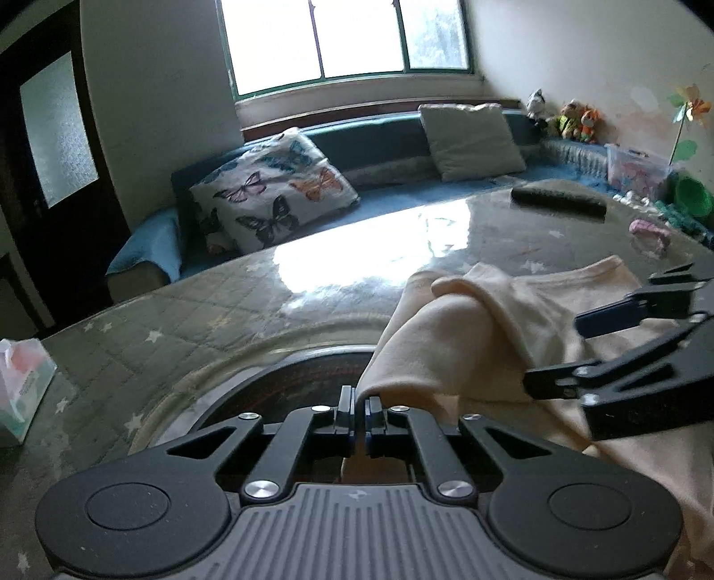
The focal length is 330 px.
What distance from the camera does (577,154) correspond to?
153.1cm

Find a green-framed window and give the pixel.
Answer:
(339, 39)

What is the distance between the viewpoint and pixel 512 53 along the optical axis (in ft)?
5.765

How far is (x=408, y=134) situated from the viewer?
1.610m

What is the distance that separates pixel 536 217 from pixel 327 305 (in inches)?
12.52

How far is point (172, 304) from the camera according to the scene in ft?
1.153

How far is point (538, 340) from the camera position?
0.197 meters

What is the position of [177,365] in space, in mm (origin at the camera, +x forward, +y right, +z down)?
(263, -163, 45)

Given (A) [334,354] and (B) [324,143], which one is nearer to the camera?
(A) [334,354]

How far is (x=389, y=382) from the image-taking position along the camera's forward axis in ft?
0.480

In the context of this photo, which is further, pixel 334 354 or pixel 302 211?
pixel 302 211

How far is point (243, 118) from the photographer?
6.171 feet

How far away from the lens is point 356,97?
2050 mm

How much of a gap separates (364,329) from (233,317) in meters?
0.134

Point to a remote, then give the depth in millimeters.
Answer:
[558, 202], 424 millimeters

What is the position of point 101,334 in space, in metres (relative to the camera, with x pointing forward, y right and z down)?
(0.324, -0.324, 0.025)

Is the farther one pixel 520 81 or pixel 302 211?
pixel 520 81

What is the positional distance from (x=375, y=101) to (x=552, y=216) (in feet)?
7.309

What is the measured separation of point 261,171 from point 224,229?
0.984ft
